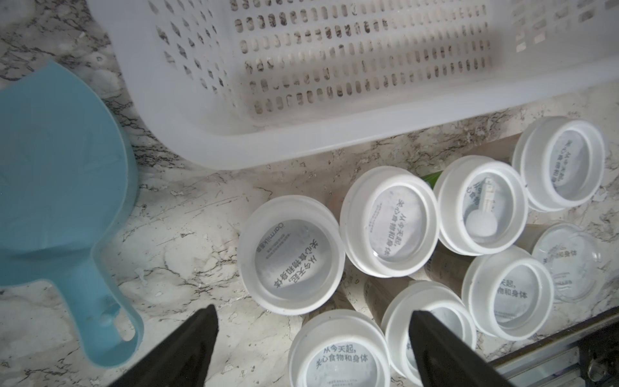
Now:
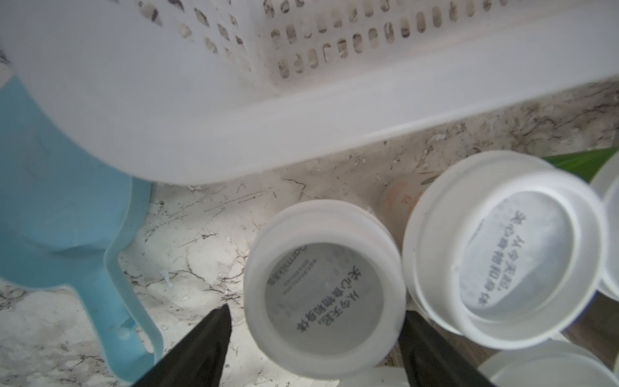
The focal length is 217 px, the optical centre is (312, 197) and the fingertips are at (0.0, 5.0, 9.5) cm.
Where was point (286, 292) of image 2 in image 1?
[268, 257]
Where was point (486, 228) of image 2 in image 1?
[384, 209]
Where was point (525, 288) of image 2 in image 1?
[408, 244]
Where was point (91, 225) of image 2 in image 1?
[68, 227]
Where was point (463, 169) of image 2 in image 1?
[368, 175]
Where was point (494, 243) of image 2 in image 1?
[389, 218]
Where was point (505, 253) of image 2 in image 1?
[396, 224]
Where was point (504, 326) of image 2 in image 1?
[399, 264]
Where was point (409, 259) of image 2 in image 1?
[343, 230]
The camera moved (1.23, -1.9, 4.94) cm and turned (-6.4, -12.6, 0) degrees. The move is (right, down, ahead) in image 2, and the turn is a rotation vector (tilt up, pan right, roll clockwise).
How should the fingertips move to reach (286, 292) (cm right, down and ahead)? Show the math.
Match in image 1: (268, 257)
Lens distortion: small
Without the rotation = (268, 257) rotated by (6.4, 12.6, 0) degrees = (317, 231)
Parallax in y = 231 - 292 = -61 px
Pixels from centre = 231 - 197 = 34 px
Depth = (focal length × move down - pixels from centre × move ahead) / parallax = (217 × (-1.9) - 34 × 4.94) / (-61) = (-412.3 - 167.96) / (-61) = -580.26 / (-61) = 9.5 cm
Right of the camera ≈ -1.2 cm
Down from the camera ≈ 3.9 cm
From the fingertips = (right, down, depth) - fingertips = (-1.2, 3.9, 9.5) - (0.0, 5.0, 9.5) = (-1.2, -1.1, 0.0) cm
Would the fingertips close on that exact spot? maybe
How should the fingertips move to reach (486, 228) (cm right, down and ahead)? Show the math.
Match in image 1: (384, 209)
Lens distortion: small
Without the rotation = (384, 209) rotated by (6.4, 12.6, 0) degrees = (442, 185)
Parallax in x = 442 - 486 = -44 px
Pixels from centre = 442 - 312 = 130 px
Depth = (focal length × move right - pixels from centre × move ahead) / parallax = (217 × 1.23 - 130 × 4.94) / (-44) = (266.91 - 642.2) / (-44) = -375.29 / (-44) = 8.5 cm
Right of the camera = (x - centre x) × depth / focal length = (486 - 312) × 8.5 / 217 = 6.8 cm
Down from the camera = (y - centre y) × depth / focal length = (228 - 197) × 8.5 / 217 = 1.2 cm
From the fingertips = (right, down, depth) - fingertips = (6.8, 1.2, 8.5) - (0.0, 5.0, 9.5) = (6.8, -3.8, -1.0) cm
Would the fingertips close on that exact spot? no
